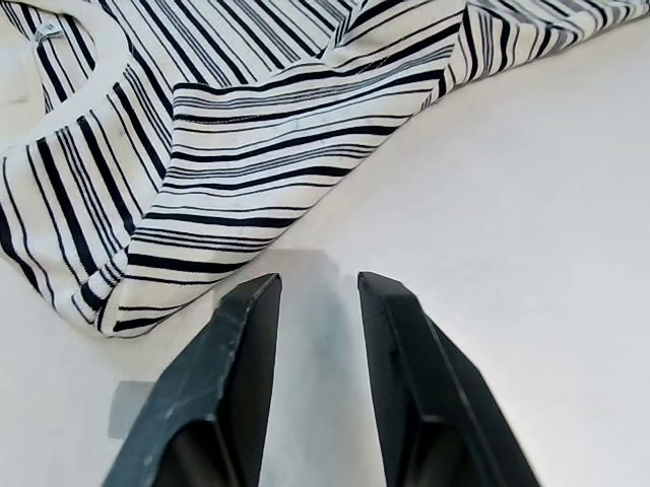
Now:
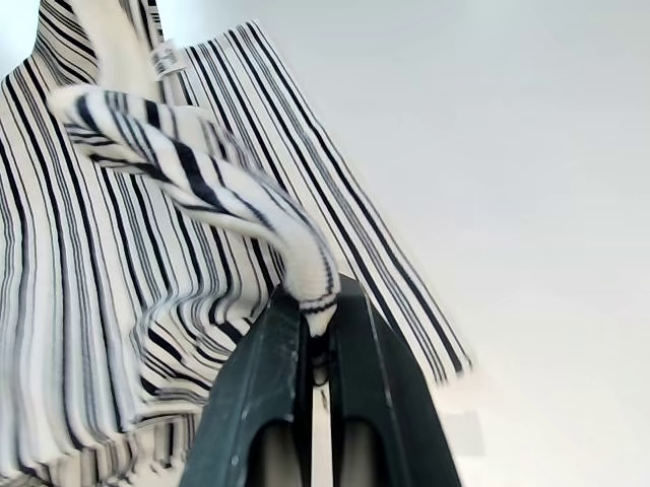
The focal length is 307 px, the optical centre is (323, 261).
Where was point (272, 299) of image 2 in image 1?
on the gripper
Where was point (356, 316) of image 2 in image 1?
on the gripper
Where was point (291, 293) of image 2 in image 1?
on the gripper
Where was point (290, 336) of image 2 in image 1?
on the gripper
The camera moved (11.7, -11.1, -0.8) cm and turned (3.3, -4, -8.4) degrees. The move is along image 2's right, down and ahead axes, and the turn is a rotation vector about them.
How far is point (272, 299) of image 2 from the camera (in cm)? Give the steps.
In image 1: it moves with the camera, so can't triangulate
Estimated depth ≈ 7.0 cm
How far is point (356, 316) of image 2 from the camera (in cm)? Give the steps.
In image 1: it moves with the camera, so can't triangulate
Estimated depth ≈ 6.7 cm
